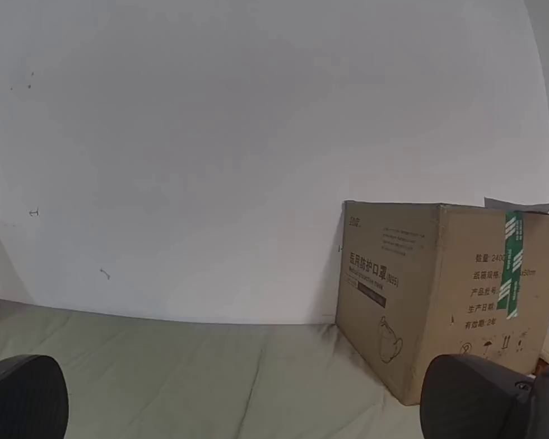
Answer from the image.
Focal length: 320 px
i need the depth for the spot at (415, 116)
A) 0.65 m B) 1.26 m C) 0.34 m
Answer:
B
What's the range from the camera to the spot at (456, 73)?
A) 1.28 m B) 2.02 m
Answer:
A
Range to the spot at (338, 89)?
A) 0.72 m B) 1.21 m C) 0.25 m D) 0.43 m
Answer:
B
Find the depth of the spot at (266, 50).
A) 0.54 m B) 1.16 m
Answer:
B
